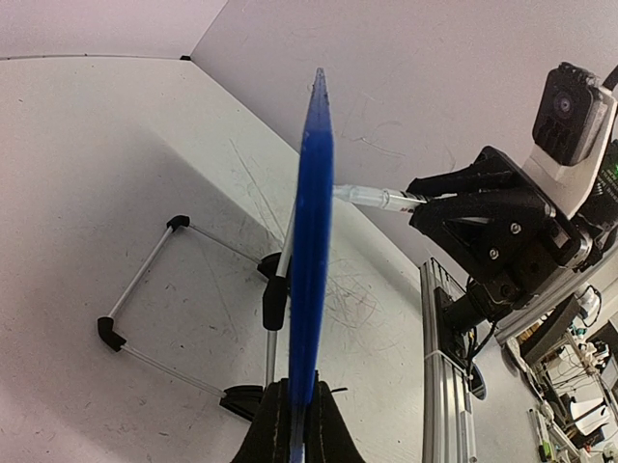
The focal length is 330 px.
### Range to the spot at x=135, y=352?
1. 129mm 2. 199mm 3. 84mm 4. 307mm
2.

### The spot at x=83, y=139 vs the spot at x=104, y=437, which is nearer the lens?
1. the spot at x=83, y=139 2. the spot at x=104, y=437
2.

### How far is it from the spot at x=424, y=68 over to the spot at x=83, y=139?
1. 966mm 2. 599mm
2.

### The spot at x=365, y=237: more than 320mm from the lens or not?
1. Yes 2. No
1.

